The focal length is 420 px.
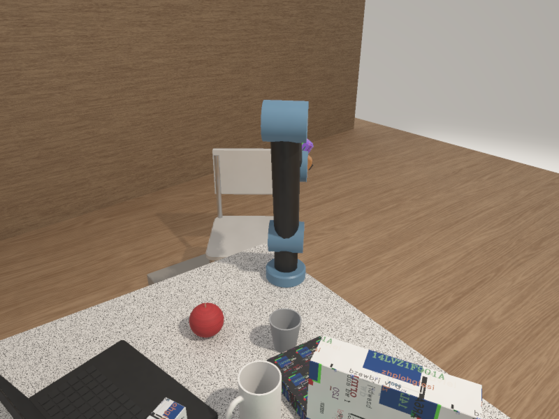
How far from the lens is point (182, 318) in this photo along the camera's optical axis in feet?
3.33

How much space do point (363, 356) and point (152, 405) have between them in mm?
454

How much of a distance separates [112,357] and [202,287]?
0.30 metres

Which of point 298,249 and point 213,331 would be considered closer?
point 213,331

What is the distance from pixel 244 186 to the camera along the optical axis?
2.25 metres

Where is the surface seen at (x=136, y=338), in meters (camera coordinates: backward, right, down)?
(-0.953, -0.324, 0.292)

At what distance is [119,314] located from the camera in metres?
1.02

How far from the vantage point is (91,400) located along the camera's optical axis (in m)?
0.79

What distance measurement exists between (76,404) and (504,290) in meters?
2.44

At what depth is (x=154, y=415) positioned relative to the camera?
22.25 inches

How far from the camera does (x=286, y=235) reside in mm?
1070

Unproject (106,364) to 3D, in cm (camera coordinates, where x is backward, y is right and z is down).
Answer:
(-86.7, -35.7, 32.1)

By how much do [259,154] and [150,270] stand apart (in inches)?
42.94

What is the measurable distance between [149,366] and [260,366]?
10.13 inches

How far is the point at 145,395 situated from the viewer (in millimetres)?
800

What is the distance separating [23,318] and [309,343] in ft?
6.49

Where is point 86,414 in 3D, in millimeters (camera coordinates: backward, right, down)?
(-761, -350, 371)

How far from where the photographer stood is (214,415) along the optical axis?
2.506ft

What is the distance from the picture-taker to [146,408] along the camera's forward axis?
30.47 inches

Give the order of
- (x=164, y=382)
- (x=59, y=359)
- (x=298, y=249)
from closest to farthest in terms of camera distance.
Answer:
1. (x=164, y=382)
2. (x=59, y=359)
3. (x=298, y=249)

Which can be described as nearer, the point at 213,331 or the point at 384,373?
the point at 384,373

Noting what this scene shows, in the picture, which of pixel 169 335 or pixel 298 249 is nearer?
pixel 169 335

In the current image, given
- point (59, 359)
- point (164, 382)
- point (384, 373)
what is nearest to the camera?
point (384, 373)
